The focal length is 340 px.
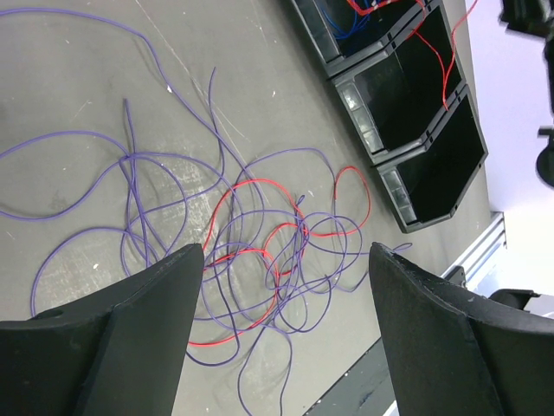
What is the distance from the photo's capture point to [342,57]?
352mm

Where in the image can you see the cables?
[260, 250]

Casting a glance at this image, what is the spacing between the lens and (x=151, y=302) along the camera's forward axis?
0.094m

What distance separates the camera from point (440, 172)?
52.3 centimetres

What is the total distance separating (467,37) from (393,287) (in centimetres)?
67.2

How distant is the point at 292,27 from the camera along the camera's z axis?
1.212 feet

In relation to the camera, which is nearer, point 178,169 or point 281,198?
point 178,169

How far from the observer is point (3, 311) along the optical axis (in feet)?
0.768

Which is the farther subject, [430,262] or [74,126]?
[430,262]

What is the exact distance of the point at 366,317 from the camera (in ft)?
1.578

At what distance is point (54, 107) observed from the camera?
0.244m

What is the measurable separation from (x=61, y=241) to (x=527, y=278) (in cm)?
90.3

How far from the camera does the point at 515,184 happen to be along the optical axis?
0.696m

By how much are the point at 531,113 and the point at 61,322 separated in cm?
78.1

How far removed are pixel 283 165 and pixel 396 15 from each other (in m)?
0.227

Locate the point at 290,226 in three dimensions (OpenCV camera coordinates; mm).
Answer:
(10, 21, 385)

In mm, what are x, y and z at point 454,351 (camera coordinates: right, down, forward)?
(38, 31, 72)

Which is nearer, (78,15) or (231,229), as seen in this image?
(78,15)
